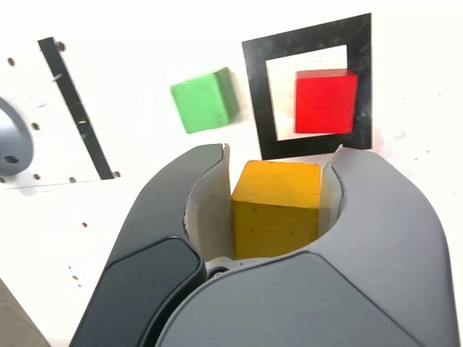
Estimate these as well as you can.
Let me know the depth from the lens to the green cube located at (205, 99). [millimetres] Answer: The camera is 216 millimetres from the green cube located at (205, 99).
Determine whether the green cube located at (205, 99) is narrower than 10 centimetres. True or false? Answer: True
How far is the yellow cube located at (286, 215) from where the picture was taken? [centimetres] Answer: The depth is 11.4 centimetres.
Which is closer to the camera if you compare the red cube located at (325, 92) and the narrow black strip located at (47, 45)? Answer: Pretty sure it's the red cube.
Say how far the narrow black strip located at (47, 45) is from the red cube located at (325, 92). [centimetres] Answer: Around 25.8 centimetres, point to point.
